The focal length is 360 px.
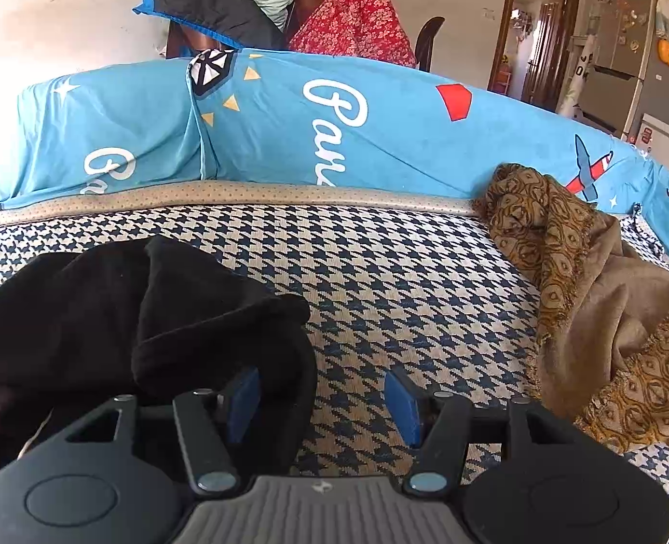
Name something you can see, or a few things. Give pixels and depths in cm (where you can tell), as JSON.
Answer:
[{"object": "fridge", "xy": [628, 48]}, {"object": "blue printed sheet", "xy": [320, 135], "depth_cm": 41.7}, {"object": "brown patterned cloth", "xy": [609, 304], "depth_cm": 30.1}]

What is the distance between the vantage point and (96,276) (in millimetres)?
206

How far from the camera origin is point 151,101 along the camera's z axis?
0.36m

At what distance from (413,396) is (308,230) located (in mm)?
290

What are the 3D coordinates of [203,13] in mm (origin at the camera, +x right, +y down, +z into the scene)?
(-413, -850, 893)

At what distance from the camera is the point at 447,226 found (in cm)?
42.1

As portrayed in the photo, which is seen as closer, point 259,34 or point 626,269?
point 626,269

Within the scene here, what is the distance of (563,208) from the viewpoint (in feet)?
1.17

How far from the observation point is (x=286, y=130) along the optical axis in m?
0.41

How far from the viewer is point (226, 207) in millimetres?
391

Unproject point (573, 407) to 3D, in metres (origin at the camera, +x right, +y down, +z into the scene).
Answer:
(0.189, 0.103, 0.223)

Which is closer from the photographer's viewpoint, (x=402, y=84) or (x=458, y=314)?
(x=458, y=314)

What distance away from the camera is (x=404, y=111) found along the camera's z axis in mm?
427

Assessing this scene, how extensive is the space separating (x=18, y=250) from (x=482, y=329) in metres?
0.50

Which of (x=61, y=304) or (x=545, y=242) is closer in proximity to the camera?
(x=61, y=304)

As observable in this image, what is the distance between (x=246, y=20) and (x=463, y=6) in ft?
9.62

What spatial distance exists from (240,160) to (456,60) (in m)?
3.54

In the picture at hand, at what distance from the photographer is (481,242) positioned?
403 mm
